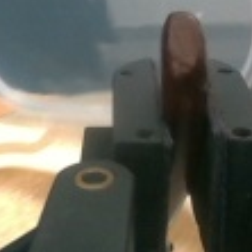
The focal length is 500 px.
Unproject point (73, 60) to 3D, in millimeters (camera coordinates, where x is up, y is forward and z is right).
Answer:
(33, 244, -26)

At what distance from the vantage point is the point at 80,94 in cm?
25.0

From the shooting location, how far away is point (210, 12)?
0.193 metres

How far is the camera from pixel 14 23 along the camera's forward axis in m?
0.253

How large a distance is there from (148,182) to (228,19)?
0.125 meters

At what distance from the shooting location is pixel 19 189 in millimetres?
251

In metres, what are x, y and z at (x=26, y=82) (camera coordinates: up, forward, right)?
(0.023, 0.261, -0.053)

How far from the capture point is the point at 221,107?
8.7cm

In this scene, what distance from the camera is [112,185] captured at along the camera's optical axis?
72 millimetres

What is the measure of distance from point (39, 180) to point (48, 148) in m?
0.016

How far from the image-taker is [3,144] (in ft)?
0.839

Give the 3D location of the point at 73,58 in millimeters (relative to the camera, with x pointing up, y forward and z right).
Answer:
(34, 243, -26)

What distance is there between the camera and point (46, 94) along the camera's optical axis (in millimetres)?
258

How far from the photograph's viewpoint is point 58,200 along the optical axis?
0.068 metres
